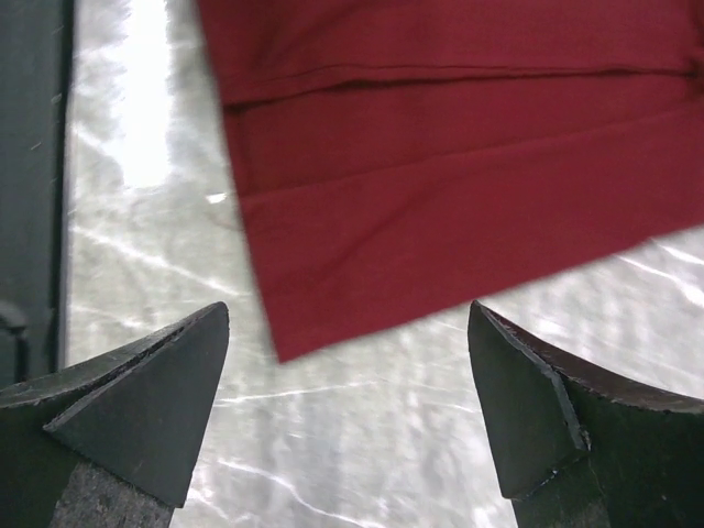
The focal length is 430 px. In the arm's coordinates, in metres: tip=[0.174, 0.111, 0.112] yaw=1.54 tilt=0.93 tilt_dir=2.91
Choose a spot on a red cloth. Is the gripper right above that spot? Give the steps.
Red cloth: pixel (436, 154)
Spot straight below the gripper: (305, 298)
Gap right in the picture ≈ 0.082 m
Gap up in the picture ≈ 0.091 m
Picture right, in the arm's axes = (cos(yaw), sin(yaw)) = (cos(1.54), sin(1.54)) = (0.031, 1.000)
Picture up, in the arm's axes = (-sin(yaw), cos(yaw)) = (-1.000, 0.031)
Move = gap right × picture right + gap up × picture up = 0.082 × (0.031, 1.000) + 0.091 × (-1.000, 0.031) = (-0.088, 0.085) m
Target = tip + move = (0.174, 0.111) + (-0.088, 0.085) = (0.086, 0.196) m
Length of the move = √((-0.088)² + 0.085²) = 0.122 m
Lined up (within 0.02 m)? 0.122 ≥ 0.02, so no
